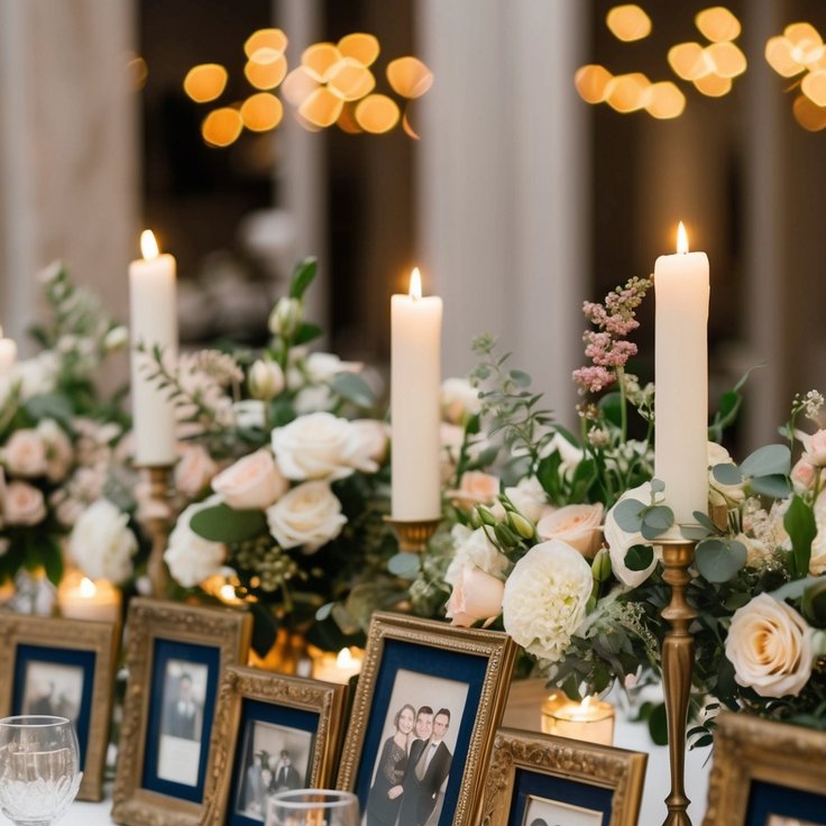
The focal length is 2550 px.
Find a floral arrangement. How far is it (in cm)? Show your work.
Location: (283, 480)
Edges: (296, 267), (310, 639)
Size in pixels = sqrt((310 - 296)^2 + (639 - 267)^2) = 372 px
Real size: about 36.2 cm
Depth = focal length * real size / size in pixels = 2550 * 36.2 / 372 = 248.1 cm
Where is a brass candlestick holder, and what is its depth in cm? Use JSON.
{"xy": [677, 694], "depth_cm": 195.2}
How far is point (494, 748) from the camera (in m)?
1.972
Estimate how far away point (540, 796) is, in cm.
193.3
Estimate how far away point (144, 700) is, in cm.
242.7
